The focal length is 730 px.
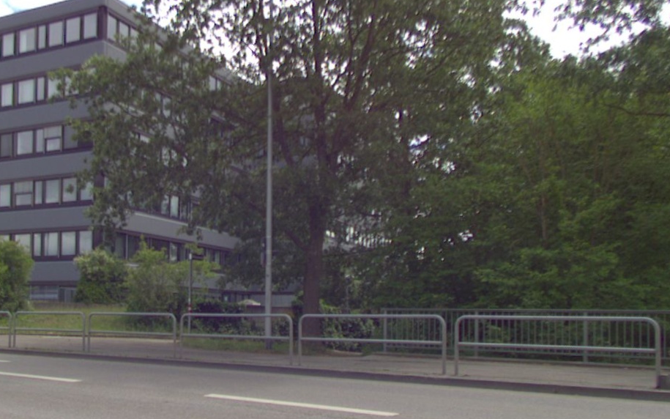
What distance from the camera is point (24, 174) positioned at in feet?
149

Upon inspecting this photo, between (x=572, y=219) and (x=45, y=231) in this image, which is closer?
(x=572, y=219)

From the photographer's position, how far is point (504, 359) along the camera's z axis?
15.7 meters

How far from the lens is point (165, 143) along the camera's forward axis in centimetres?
2001

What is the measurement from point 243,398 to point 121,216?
1179 centimetres

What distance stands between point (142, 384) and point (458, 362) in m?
6.87

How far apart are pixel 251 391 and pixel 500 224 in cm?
1082

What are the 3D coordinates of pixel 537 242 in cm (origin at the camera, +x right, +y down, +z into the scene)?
(496, 88, 1978)

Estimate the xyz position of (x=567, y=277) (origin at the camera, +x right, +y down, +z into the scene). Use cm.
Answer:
(529, 159, 1836)

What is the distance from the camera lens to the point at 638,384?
11950 mm

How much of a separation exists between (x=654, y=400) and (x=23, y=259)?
2471 cm

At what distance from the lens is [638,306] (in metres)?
17.8

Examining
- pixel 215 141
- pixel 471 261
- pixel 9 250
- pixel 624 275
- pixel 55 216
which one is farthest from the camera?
pixel 55 216

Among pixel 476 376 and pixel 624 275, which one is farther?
pixel 624 275

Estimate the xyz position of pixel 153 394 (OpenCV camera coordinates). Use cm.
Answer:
(-275, 273, 1068)

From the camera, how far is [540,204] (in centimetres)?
1925

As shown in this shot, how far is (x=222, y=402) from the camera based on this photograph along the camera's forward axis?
33.1 feet

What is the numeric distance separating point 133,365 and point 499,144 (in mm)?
14246

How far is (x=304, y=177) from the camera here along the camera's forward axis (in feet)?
65.4

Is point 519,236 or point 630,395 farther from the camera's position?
point 519,236

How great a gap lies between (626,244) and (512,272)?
14.4 feet

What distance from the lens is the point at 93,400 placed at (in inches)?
386

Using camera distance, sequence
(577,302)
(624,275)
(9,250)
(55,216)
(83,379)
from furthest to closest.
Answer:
(55,216) > (9,250) > (624,275) > (577,302) > (83,379)
